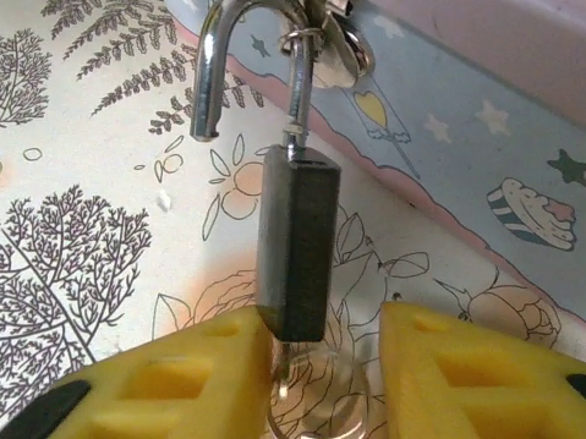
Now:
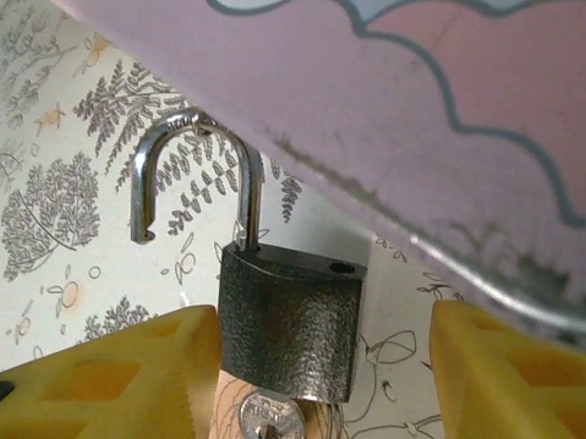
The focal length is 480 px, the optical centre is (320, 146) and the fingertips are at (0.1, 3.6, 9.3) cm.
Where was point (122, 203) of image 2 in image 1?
[86, 92]
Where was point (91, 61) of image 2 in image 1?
out of view
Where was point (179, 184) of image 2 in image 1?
[169, 87]
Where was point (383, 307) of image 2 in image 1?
[398, 230]
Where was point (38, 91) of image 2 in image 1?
out of view
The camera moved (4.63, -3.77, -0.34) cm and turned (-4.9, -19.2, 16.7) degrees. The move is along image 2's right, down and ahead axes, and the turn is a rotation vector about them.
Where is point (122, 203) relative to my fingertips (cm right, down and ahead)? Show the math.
Match in image 1: (86, 92)
Lens distortion: small
With the camera's turn undone = (86, 92) rotated by (4.9, 19.2, -16.7) degrees = (249, 99)
Shift in x = 249 − 122 = 127 px
Pixels from centre = 249 − 320 = -71 px
Depth = (focal length × move right − pixels from centre × move ahead) ÷ shift = (480 × 4.63 − (-71) × (-0.34)) ÷ 127 = (2222.4 − 24.14) ÷ 127 = 2198.26 ÷ 127 = 17.3 cm
Right of the camera = (x − centre x) × depth ÷ focal length = (122 − 320) × 17.3 ÷ 480 = -7.1 cm
Down from the camera = (y − centre y) × depth ÷ focal length = (203 − 146) × 17.3 ÷ 480 = 2.1 cm
From the fingertips = (right, down, depth) − fingertips = (-7.1, 2.1, 17.3) − (0.1, 3.6, 9.3) = (-7.2, -1.5, 8.0) cm
Between the fingers? no
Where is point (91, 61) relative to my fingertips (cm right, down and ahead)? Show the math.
Match in image 1: out of view, so can't triangulate
Depth ≈ 22.9 cm
Right of the camera ≈ -11.1 cm
Down from the camera ≈ -4.1 cm
From the fingertips = (right, down, depth) − fingertips = (-11.1, -4.1, 22.9) − (0.1, 3.6, 9.3) = (-11.2, -7.7, 13.6) cm
Between the fingers? no
